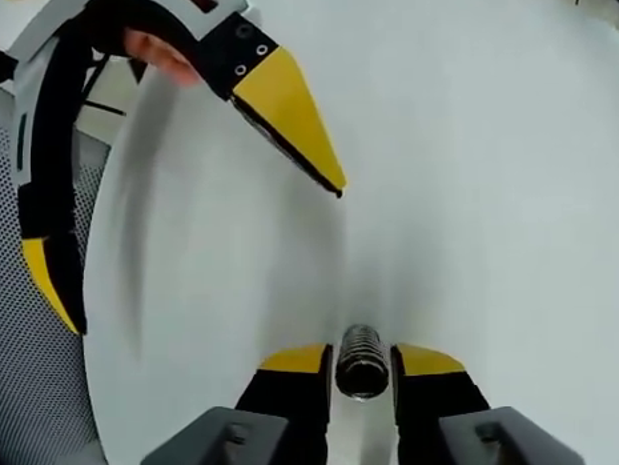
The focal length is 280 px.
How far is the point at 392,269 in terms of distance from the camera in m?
0.125

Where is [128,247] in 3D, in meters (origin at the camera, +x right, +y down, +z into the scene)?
(-0.114, 0.009, 0.150)

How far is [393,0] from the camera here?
0.173 metres

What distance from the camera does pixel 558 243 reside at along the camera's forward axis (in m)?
0.113

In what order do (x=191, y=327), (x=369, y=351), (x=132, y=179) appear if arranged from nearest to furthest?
(x=369, y=351) < (x=191, y=327) < (x=132, y=179)

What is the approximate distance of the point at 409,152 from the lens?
137 millimetres

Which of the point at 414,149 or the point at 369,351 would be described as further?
the point at 414,149

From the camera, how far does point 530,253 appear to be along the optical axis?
115 mm

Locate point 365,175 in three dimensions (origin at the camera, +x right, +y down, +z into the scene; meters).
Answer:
(0.028, -0.029, 0.138)

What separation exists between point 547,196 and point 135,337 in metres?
0.256

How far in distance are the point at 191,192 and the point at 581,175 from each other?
247 millimetres

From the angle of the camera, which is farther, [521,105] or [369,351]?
[521,105]

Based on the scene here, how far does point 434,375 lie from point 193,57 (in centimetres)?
13.8

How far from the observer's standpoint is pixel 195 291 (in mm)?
137

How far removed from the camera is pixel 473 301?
0.115m

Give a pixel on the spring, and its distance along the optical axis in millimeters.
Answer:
(361, 361), 93 millimeters

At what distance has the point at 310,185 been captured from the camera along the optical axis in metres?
0.141

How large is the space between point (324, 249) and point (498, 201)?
0.095 metres
